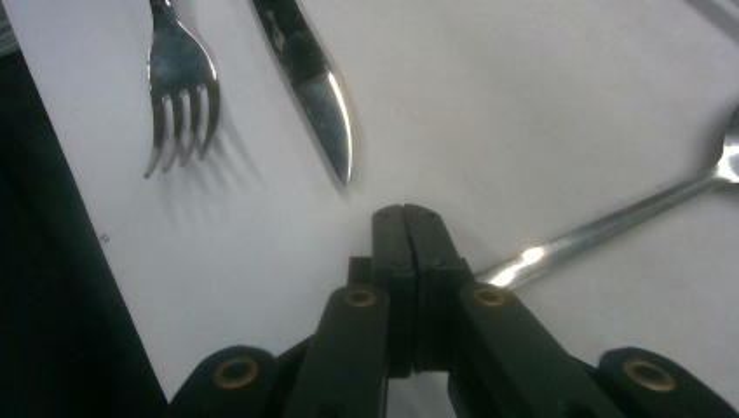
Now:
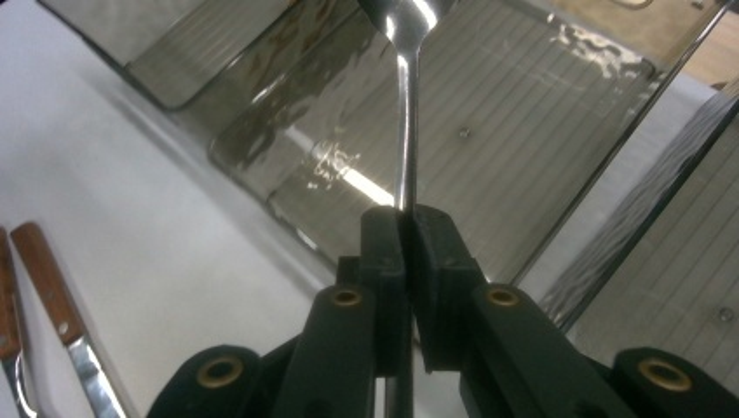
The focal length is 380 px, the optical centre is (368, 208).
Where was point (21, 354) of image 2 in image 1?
out of view
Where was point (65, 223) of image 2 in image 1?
out of view
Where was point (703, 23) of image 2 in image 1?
out of view
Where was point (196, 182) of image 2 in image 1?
out of view
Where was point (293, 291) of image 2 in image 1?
out of view
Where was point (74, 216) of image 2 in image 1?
out of view
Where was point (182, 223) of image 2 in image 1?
out of view
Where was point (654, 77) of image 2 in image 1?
out of view
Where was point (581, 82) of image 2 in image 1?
out of view
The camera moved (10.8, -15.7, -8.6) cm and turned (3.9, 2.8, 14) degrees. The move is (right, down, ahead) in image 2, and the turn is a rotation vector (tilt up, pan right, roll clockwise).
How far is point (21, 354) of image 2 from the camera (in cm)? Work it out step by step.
Same point in image 1: out of view, so can't triangulate
Estimated depth ≈ 23.7 cm
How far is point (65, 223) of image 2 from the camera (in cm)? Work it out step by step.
Same point in image 1: out of view, so can't triangulate
Estimated depth ≈ 26.9 cm
